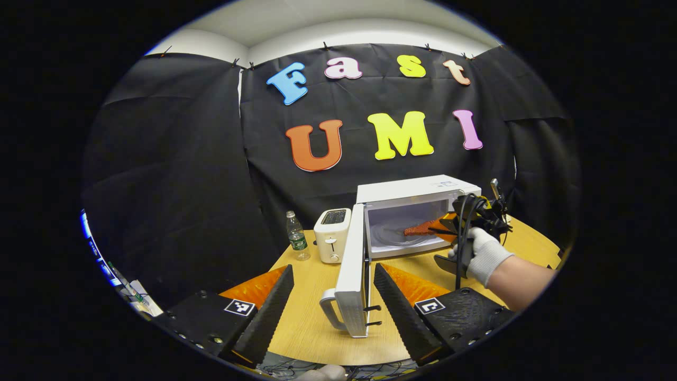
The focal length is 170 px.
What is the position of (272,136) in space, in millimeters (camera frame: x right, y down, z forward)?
(-349, -346, 823)

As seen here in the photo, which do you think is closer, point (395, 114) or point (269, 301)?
point (269, 301)

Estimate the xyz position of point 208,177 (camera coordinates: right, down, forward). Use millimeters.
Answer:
(-600, -85, 621)

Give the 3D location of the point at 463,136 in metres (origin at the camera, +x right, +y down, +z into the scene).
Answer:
(0.739, -0.374, 0.736)

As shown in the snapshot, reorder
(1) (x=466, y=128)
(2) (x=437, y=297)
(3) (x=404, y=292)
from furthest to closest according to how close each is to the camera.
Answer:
(1) (x=466, y=128) > (3) (x=404, y=292) > (2) (x=437, y=297)

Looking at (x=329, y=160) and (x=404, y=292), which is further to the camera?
(x=329, y=160)

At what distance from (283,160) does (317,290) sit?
70.9cm

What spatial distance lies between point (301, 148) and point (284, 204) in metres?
0.353

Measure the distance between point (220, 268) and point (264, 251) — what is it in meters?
0.294

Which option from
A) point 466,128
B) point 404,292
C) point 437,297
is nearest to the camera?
point 437,297

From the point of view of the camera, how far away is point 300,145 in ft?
2.753

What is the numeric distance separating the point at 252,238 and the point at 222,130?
67.0cm

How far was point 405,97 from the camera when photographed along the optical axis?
761 millimetres

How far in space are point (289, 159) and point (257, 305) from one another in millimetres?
849

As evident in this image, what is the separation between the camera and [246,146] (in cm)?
81.2

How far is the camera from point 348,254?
222 millimetres

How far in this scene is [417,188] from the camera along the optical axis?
1.649 feet

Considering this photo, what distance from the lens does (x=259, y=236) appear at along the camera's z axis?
84.3 centimetres

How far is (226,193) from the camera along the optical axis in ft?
2.305

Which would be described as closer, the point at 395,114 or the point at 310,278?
the point at 310,278

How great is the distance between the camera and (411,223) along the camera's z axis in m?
0.624

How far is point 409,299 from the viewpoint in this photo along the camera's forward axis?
0.078 meters

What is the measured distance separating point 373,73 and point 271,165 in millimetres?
848
